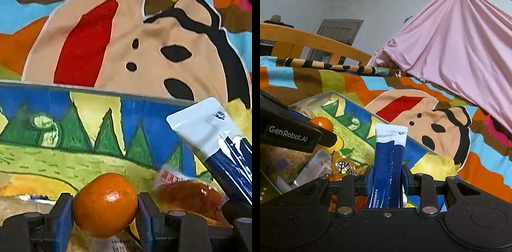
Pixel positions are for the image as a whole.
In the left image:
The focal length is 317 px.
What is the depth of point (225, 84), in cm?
43.1
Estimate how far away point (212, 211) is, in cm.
22.3
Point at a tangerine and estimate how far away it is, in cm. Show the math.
Pixel: (104, 204)
Edge pixels: (77, 226), (135, 186)
Apparent size = √((135 − 77)² + (226 − 186)²) = 70 px
True size ≈ 3.3 cm
Distance from the camera = focal length × true size ÷ apparent size = 317 × 3.3 ÷ 70 = 14.9 cm
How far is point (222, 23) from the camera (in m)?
0.480
